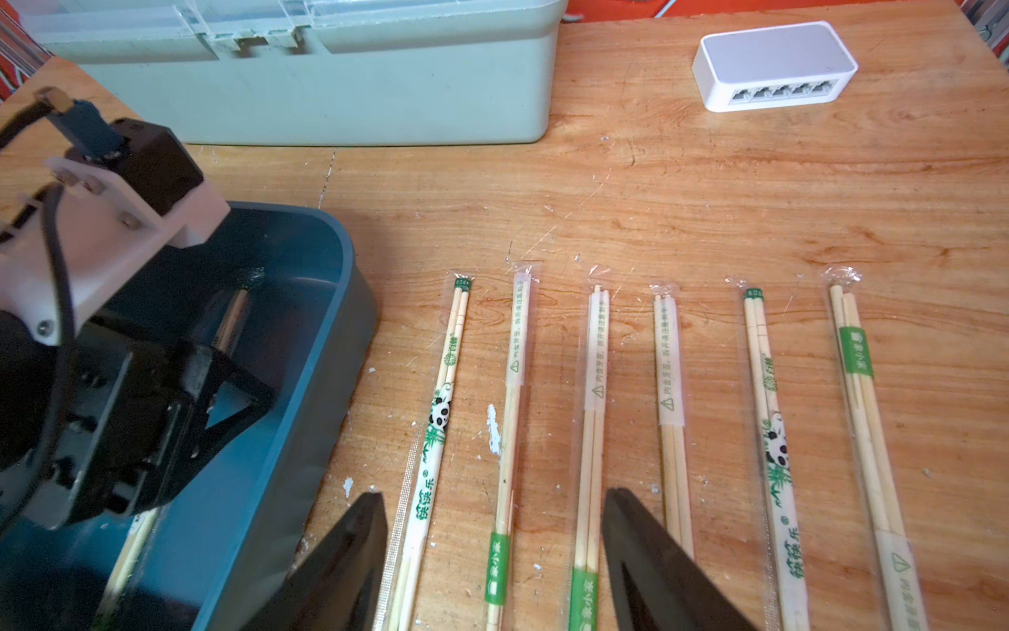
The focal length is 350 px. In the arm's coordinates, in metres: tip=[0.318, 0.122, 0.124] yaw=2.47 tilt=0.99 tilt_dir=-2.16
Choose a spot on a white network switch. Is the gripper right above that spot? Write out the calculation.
White network switch: at (774, 66)
Where the gripper would land: (521, 517)
Gap right in the image ≈ 0.217 m
Gap up in the image ≈ 0.300 m
Image right, in the arm's axes = (cos(yaw), sin(yaw)) = (cos(2.47), sin(2.47)) = (-0.783, 0.622)
Image up, in the arm's axes = (-sin(yaw), cos(yaw)) = (-0.622, -0.783)
Move = gap right × image right + gap up × image up = 0.217 × (-0.783, 0.622) + 0.300 × (-0.622, -0.783) = (-0.357, -0.100) m
New position = tip + move = (0.318, 0.122) + (-0.357, -0.100) = (-0.039, 0.022) m
Length of the move = √((-0.357)² + (-0.100)²) = 0.371 m
Lined up (within 0.02 m)? 0.371 ≥ 0.02, so no
